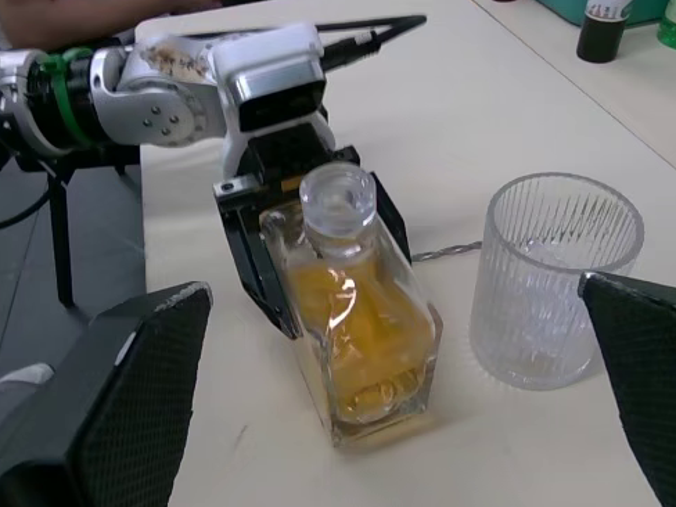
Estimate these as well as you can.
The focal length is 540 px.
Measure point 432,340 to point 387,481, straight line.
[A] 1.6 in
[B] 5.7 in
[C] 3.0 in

[C] 3.0 in

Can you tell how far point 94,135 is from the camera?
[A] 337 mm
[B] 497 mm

[A] 337 mm

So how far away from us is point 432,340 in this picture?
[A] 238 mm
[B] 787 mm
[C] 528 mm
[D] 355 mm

[A] 238 mm

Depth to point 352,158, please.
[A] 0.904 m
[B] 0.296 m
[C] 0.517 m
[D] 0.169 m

[B] 0.296 m

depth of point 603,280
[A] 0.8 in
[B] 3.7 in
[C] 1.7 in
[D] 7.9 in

[B] 3.7 in

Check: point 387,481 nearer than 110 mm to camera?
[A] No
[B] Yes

[A] No

